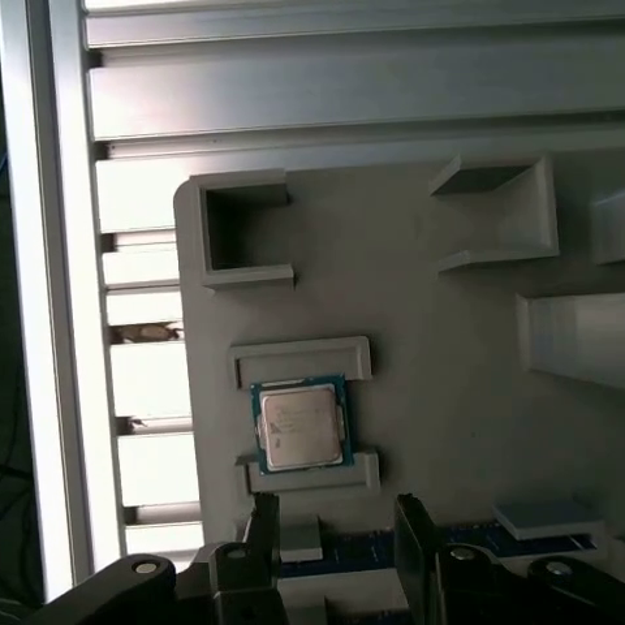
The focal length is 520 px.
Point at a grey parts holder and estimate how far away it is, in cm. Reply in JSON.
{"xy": [513, 188], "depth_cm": 19.9}
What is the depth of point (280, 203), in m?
0.21
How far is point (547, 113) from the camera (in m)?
0.22
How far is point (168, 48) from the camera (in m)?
0.22
